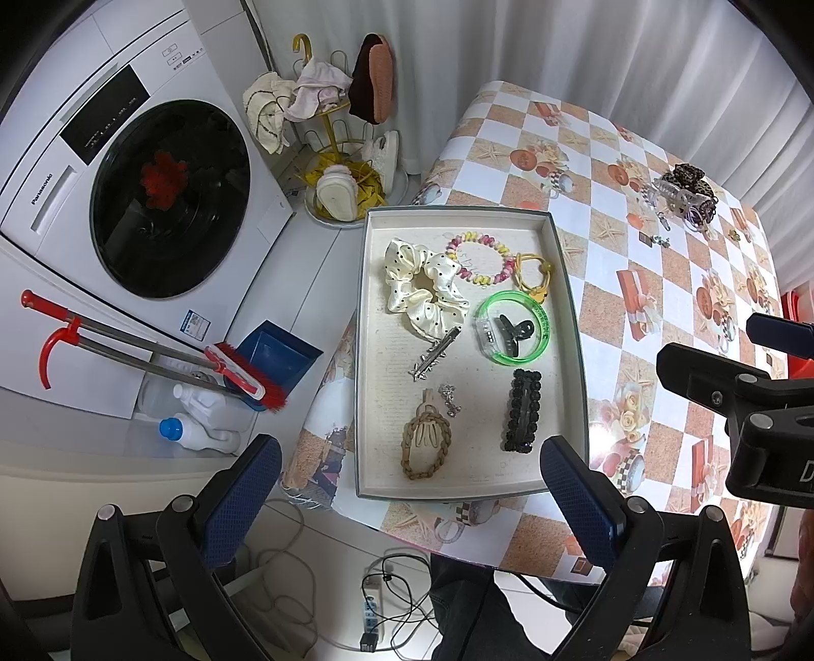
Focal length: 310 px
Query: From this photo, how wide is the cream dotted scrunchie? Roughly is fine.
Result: The physical width of the cream dotted scrunchie comes out to 3 inches.
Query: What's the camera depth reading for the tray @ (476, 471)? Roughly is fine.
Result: In this image, the depth of the tray @ (476, 471) is roughly 11 inches.
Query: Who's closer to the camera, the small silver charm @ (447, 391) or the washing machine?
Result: Weighing the small silver charm @ (447, 391) against the washing machine for camera distance, the nearer is the small silver charm.
